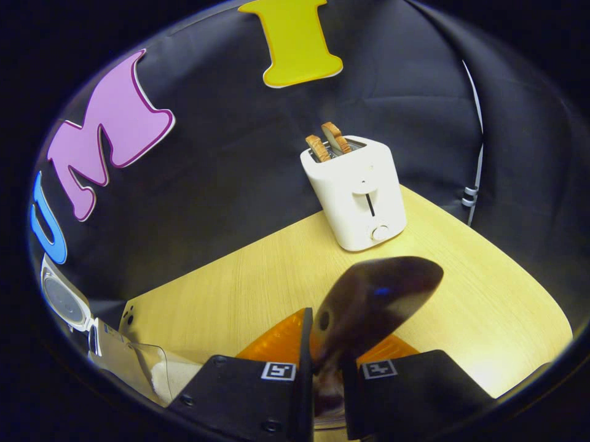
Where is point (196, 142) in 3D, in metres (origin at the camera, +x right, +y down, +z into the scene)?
(-0.183, -0.163, 0.304)

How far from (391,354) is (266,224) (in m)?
0.429

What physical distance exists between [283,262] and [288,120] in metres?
0.315

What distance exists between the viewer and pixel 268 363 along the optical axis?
6.4cm

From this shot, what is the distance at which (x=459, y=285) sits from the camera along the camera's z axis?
0.572 ft

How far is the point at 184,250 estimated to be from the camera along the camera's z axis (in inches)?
18.02

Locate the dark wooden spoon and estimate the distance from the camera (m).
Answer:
(377,294), 0.063 m

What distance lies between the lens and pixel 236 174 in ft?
1.232

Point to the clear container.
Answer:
(152, 368)

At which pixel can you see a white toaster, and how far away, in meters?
(355, 190), 0.241 meters

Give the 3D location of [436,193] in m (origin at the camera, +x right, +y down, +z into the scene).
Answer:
(0.373, -0.089, 0.426)

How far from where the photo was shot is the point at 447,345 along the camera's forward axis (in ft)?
0.401

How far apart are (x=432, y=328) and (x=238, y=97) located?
47.5cm

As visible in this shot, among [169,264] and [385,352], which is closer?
[385,352]

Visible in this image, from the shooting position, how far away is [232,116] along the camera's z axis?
29.3 centimetres

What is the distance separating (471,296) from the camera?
15.1 centimetres

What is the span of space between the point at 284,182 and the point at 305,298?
10.45 inches

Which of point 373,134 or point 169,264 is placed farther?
point 169,264

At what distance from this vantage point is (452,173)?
37.3cm
